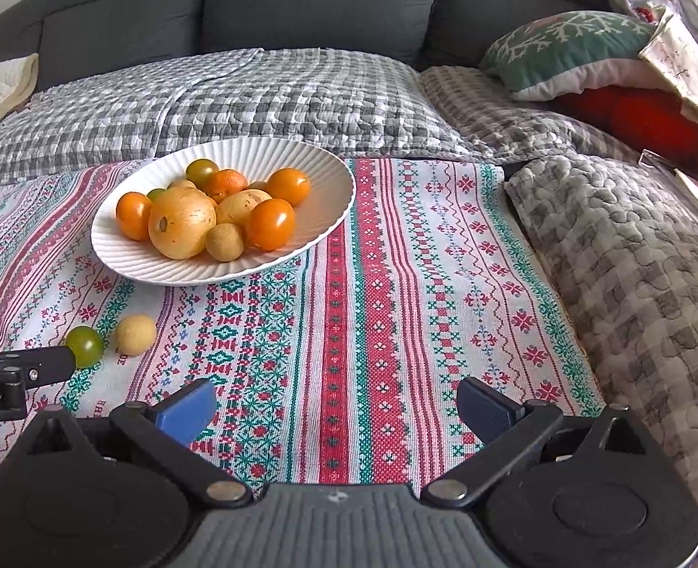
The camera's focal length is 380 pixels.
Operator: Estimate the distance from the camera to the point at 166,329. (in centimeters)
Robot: 22.3 centimeters.
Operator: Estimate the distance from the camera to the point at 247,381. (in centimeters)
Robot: 20.0 centimeters.
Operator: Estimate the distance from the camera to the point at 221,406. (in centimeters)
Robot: 18.3 centimeters.
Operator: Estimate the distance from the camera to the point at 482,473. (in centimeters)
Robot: 6.0 centimeters.
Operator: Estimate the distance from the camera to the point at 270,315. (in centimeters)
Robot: 23.3 centimeters.
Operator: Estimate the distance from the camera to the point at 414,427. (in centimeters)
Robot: 17.7 centimeters.
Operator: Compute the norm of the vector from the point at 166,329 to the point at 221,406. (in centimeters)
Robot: 7.4 centimeters.
